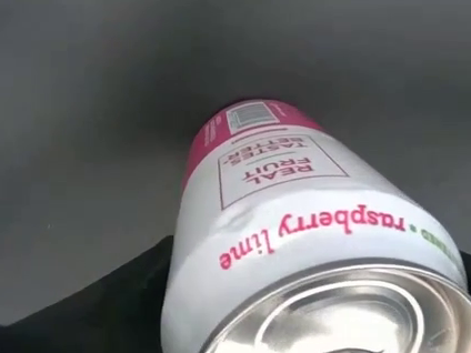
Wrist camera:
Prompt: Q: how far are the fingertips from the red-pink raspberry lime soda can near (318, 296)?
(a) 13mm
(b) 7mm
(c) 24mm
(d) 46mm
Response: d

